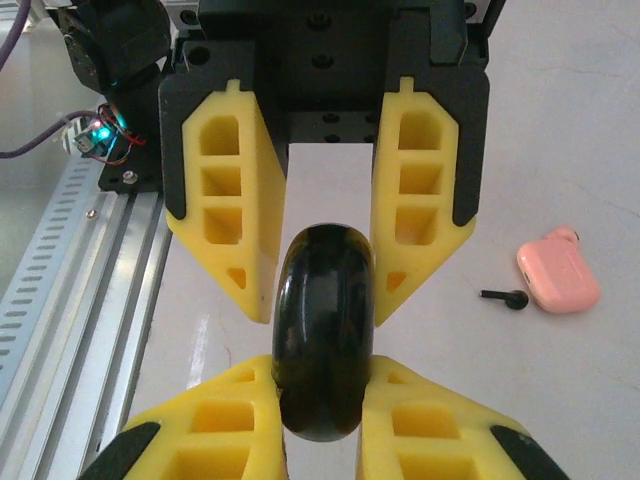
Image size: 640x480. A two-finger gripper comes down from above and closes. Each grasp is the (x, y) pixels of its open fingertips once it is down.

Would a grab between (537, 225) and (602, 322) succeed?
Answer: Yes

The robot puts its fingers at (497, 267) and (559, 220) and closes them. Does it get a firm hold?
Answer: No

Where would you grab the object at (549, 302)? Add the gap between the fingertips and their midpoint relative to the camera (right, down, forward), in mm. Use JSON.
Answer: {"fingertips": [[501, 266], [595, 272]], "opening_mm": 70, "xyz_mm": [179, 23, 304]}

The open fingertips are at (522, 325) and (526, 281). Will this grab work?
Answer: No

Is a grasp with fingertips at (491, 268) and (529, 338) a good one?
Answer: Yes

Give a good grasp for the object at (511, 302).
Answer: [[500, 279], [504, 320]]

